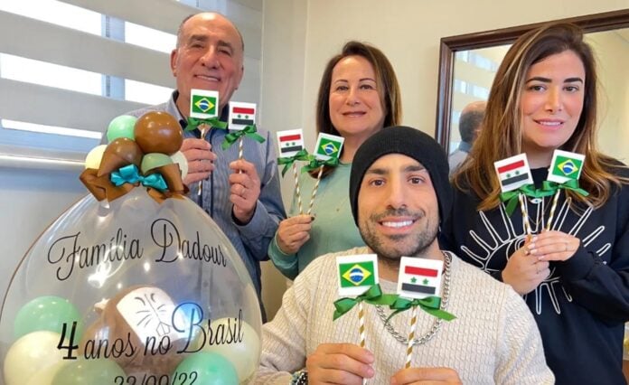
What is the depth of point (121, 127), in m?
0.754
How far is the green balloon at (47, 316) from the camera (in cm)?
65.9
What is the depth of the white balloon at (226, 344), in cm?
71.8
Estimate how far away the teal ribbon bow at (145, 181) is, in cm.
69.8
